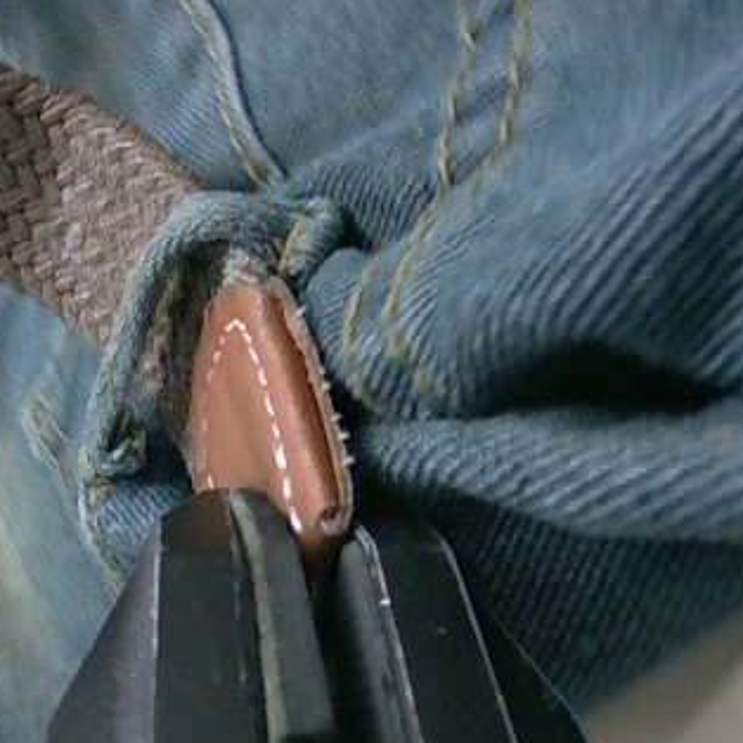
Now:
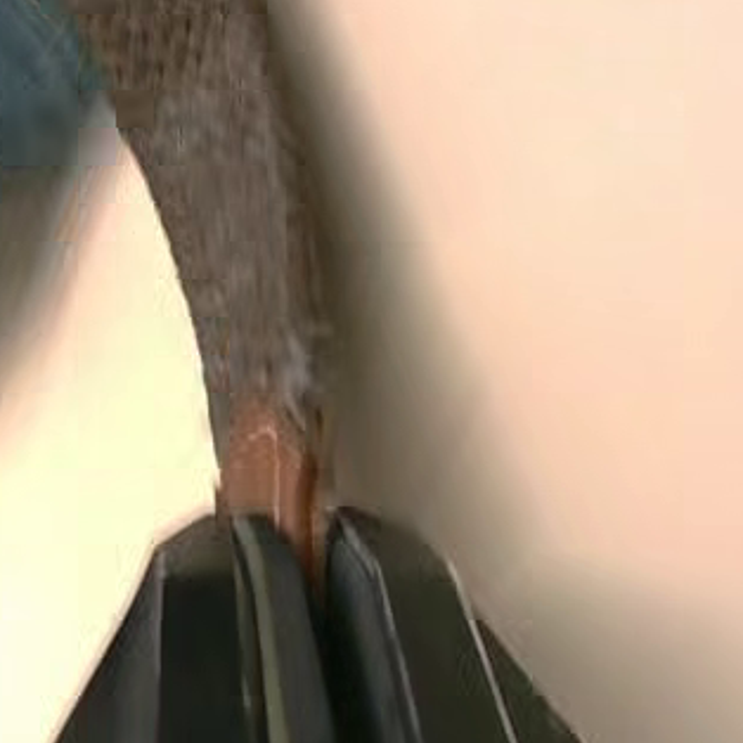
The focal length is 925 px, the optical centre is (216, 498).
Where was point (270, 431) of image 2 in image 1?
moved
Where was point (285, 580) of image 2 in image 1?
on the gripper
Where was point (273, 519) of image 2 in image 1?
on the gripper
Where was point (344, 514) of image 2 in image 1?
on the gripper
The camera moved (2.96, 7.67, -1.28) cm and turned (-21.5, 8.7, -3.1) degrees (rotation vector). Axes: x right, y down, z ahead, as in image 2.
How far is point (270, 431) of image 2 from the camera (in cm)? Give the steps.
In image 1: it moved, so can't triangulate
Depth ≈ 9.4 cm
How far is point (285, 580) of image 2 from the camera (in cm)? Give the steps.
In image 1: it moves with the camera, so can't triangulate
Depth ≈ 7.4 cm
